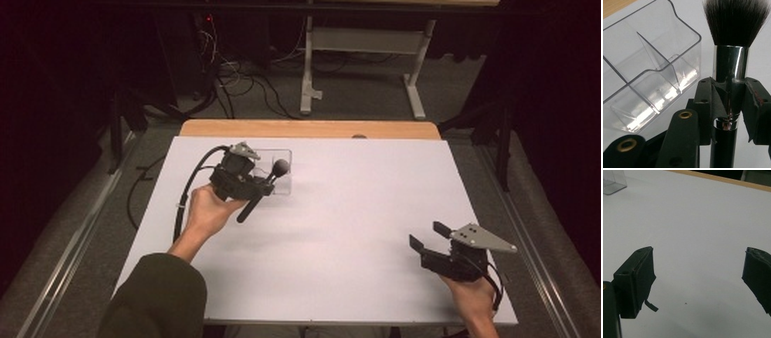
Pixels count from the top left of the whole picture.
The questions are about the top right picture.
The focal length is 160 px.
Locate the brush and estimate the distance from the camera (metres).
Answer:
(731,65), 0.089 metres

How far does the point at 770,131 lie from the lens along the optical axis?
0.228 ft

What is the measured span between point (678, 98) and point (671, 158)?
0.238 meters

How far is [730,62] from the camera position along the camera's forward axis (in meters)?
0.089

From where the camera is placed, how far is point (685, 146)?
0.054m

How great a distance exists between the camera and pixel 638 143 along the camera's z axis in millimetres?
62

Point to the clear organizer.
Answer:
[627, 69]

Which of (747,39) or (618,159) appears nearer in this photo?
(618,159)

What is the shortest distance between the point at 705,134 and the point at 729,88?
0.098 feet

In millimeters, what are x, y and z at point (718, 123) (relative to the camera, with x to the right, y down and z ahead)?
(19, 23, 91)

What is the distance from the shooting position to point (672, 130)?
0.203 feet

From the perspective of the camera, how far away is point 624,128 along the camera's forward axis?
0.233m

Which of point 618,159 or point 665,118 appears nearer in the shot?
point 618,159

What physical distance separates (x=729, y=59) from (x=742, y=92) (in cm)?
2.2

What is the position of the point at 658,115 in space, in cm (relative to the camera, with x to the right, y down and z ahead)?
(-4.4, 5.0, 25.8)

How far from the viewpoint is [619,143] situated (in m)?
0.064

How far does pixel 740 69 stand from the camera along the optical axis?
0.294ft

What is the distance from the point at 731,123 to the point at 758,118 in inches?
0.89

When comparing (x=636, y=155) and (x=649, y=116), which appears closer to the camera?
(x=636, y=155)
